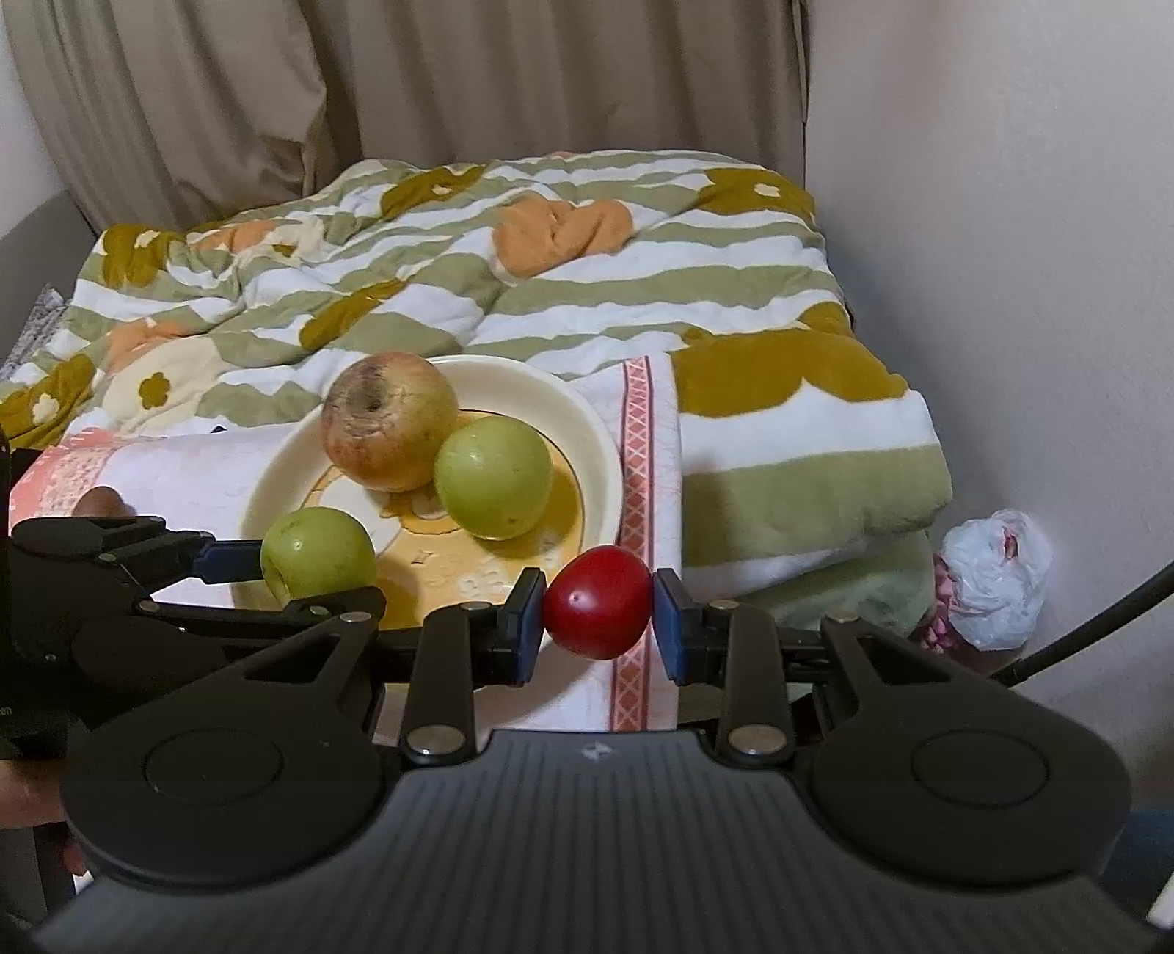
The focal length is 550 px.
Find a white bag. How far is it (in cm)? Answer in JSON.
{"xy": [996, 558], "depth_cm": 47.7}
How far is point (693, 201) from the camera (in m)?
0.85
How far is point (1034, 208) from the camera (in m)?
0.39
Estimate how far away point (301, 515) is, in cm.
20.5
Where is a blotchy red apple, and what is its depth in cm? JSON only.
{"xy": [389, 412], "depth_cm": 24.2}
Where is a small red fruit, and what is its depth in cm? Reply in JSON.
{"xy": [596, 607], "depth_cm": 12.7}
